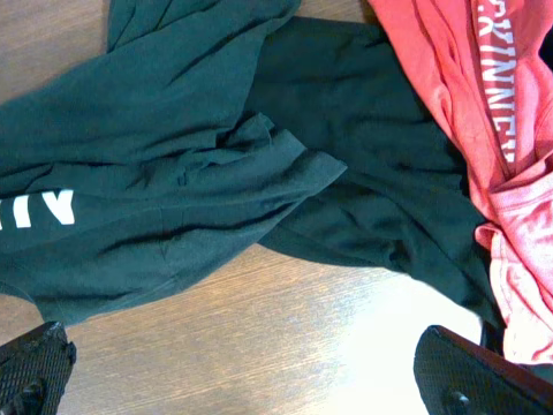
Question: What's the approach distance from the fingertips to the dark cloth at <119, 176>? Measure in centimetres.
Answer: Around 31.3 centimetres forward.

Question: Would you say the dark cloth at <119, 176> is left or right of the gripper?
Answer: Looks like left.

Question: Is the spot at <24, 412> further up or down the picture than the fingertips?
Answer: In the picture, the spot at <24, 412> appears further down.

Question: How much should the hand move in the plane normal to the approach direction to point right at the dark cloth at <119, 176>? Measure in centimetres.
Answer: You'd move 13.7 centimetres left and 7.0 centimetres down.

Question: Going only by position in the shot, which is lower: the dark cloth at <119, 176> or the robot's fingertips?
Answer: The robot's fingertips are lower in the shot.

